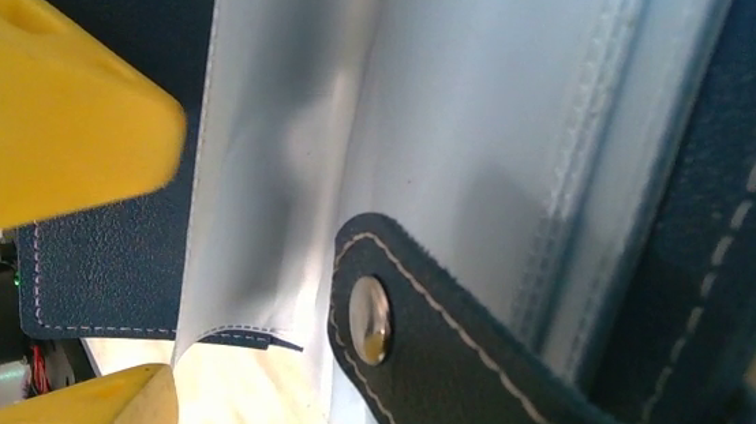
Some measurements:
Would an arrow drawn from the gripper pointing toward the yellow wedge located at (34, 127) aim to the right or left?
Answer: left
Before grasping, the arm should get the yellow wedge located at (34, 127) into the image centre. Should the camera yaw left or right?
Answer: left
Suppose you tipped the photo onto its side so its top edge faced right. Which of the yellow wedge located at (34, 127) or the snap strap located at (470, 372) would sit nearer the right edge?
Answer: the yellow wedge
Suppose the snap strap located at (470, 372) were placed in the yellow wedge located at (34, 127)'s spot. Would it appear smaller in the camera image than it does now?
Answer: yes
